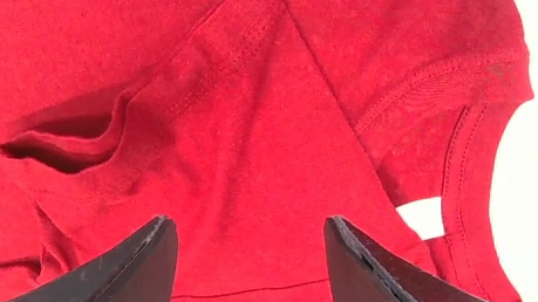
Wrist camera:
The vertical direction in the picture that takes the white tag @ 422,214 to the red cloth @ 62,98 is up.
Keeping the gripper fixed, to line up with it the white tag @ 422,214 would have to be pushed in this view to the left.
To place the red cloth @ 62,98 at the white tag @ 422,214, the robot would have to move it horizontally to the right in the image.
